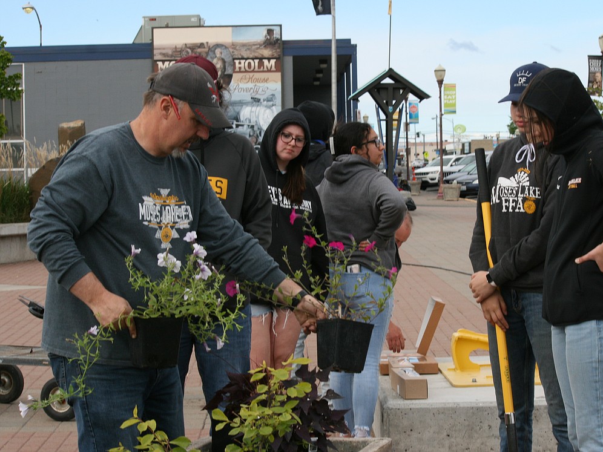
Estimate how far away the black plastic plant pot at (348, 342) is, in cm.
277.0
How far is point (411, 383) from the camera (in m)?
4.480
